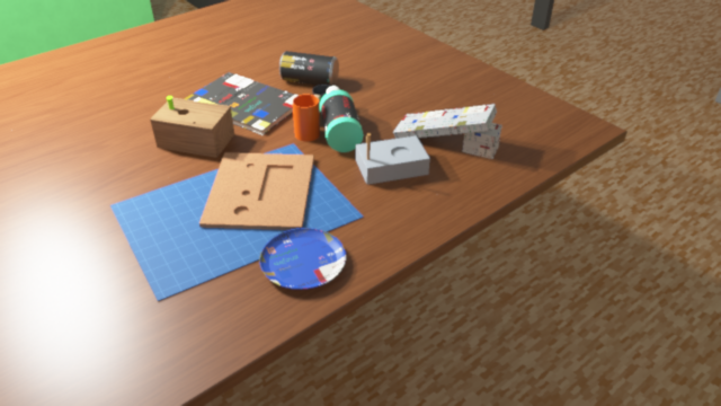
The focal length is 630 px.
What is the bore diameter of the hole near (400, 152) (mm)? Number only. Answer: 38
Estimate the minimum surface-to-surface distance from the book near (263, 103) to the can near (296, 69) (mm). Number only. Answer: 34
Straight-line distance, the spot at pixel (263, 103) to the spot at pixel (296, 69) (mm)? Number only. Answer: 116
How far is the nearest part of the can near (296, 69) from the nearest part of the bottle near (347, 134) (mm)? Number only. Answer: 63
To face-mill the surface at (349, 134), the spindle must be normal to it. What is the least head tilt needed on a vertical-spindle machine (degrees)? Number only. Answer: 90
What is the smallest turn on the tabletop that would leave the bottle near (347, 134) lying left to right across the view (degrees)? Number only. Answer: 81
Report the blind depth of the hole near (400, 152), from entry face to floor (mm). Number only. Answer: 5
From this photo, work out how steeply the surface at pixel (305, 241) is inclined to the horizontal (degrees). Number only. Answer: 2
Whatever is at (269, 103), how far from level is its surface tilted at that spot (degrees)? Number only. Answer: 0
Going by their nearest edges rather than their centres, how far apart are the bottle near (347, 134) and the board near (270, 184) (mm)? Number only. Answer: 35
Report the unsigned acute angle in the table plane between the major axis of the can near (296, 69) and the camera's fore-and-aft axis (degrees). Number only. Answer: 76
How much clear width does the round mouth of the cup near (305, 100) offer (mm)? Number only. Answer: 48
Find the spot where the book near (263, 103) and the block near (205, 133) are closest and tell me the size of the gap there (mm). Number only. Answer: 26
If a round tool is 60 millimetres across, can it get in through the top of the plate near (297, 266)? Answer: Yes.
